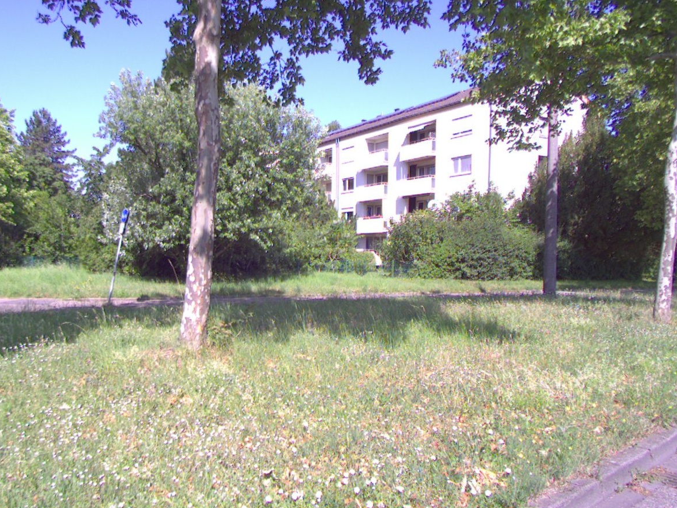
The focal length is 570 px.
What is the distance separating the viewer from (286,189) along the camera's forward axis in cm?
2381

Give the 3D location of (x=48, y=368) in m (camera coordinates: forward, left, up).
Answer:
(6.38, 3.43, -1.31)

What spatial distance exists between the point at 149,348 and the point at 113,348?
48cm

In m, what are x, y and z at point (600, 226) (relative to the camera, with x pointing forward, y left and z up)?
(36.30, -15.20, 1.54)

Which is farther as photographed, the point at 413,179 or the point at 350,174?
the point at 350,174

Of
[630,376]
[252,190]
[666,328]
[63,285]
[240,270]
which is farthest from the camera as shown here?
[240,270]

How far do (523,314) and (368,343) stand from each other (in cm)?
693

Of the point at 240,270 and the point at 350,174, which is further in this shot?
the point at 350,174

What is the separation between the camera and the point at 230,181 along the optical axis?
2396 cm

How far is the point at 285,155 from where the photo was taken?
24981 millimetres

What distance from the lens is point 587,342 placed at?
32.6 feet

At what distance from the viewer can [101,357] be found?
6.42m

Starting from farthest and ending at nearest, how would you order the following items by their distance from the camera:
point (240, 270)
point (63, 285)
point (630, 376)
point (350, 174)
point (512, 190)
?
1. point (350, 174)
2. point (512, 190)
3. point (240, 270)
4. point (63, 285)
5. point (630, 376)

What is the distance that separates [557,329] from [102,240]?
65.4 ft

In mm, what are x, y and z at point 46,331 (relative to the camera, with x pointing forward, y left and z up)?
(9501, 5127, -1304)

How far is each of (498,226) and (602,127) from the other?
41.3 feet

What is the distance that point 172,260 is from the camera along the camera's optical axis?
29520mm

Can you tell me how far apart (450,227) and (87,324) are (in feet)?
85.2

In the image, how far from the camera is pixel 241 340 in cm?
822

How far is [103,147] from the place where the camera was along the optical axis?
94.9 feet

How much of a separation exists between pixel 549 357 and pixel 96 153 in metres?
26.2

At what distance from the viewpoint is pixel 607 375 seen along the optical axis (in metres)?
6.91

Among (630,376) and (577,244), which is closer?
(630,376)
